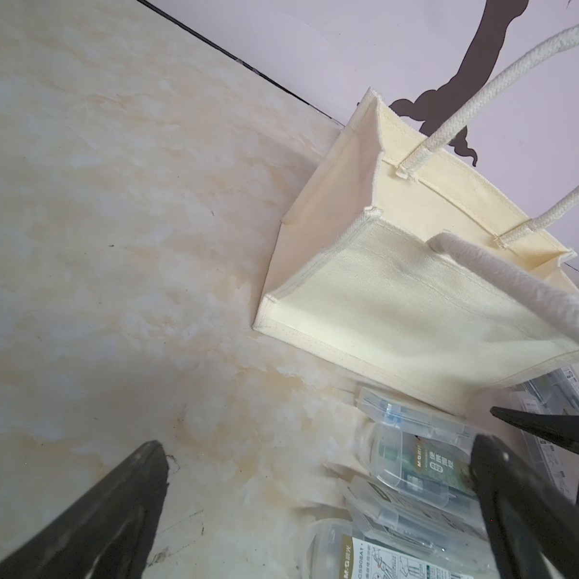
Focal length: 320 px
[request] Along the approach direction, how far must the gripper still advance to reach the canvas bag at pixel (368,300)? A rough figure will do. Say it as you would aloud.
[reply] thirteen centimetres
[request] what sideways move puts the gripper in line with the canvas bag at pixel (368,300)? A rough figure will do. Say it as you would aloud.
[reply] four centimetres right
